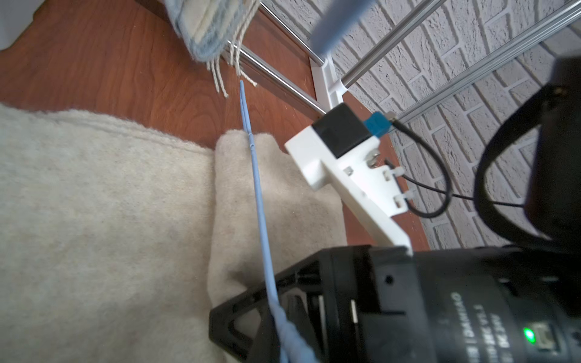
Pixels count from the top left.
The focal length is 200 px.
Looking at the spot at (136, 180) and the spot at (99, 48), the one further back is the spot at (99, 48).
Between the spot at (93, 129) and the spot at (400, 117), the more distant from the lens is the spot at (400, 117).
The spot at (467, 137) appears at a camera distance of fifty-eight centimetres.
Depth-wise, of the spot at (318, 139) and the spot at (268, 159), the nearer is the spot at (318, 139).
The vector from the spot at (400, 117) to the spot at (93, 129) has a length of eighty-two centimetres.
